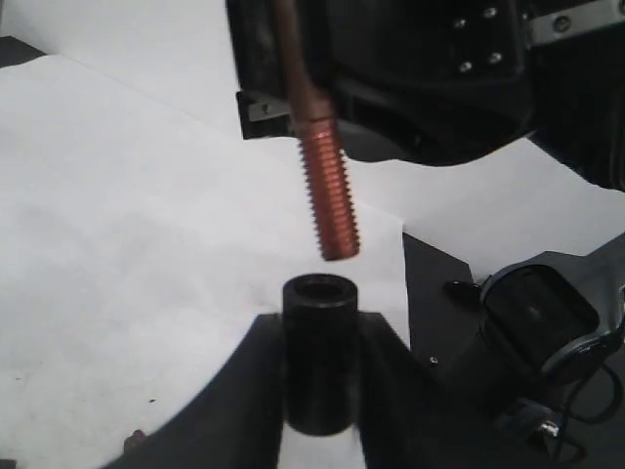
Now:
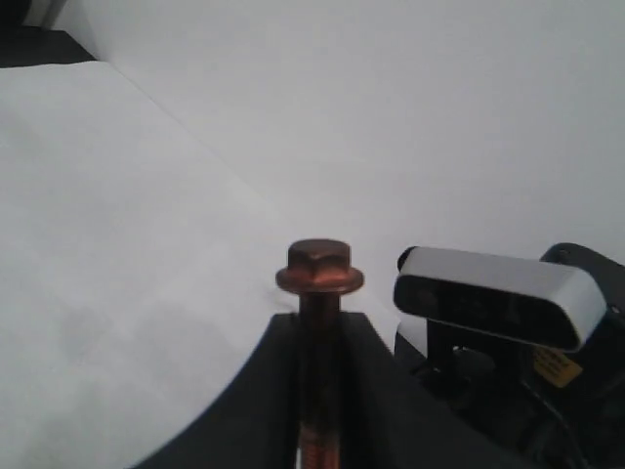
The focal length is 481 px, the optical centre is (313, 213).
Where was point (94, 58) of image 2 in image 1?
[44, 53]
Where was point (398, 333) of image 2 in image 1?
[406, 234]
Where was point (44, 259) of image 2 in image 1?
[46, 231]
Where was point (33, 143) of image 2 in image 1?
[8, 138]
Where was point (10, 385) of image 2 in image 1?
[43, 334]
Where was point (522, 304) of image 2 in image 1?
moved
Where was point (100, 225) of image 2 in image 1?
[90, 194]
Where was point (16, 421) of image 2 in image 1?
[56, 360]
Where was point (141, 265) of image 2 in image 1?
[138, 220]
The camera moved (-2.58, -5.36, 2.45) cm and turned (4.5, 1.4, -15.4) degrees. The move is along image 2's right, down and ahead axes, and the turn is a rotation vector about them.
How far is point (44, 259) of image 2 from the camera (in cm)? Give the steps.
Same point in image 1: (46, 231)
Lens distortion: small
Corrected for the turn = (46, 231) rotated by (-4.5, -1.4, 15.4) degrees = (30, 195)
Disparity in y = 195 - 259 = -64 px
Pixels from centre = 195 - 213 = -18 px
Depth = (focal length * move down - pixels from centre * move ahead) / disparity = (481 * (-5.36) - (-18) * 2.45) / (-64) = (-2578.16 - (-44.1)) / (-64) = -2534.06 / (-64) = 39.6 cm
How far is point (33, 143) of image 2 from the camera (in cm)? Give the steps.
Same point in image 1: (8, 138)
Lens distortion: small
Corrected for the turn = (8, 138) rotated by (-4.5, -1.4, 15.4) degrees = (22, 96)
Disparity in y = 96 - 143 = -47 px
Pixels from centre = 96 - 213 = -117 px
Depth = (focal length * move down - pixels from centre * move ahead) / disparity = (481 * (-5.36) - (-117) * 2.45) / (-47) = (-2578.16 - (-286.65)) / (-47) = -2291.51 / (-47) = 48.8 cm
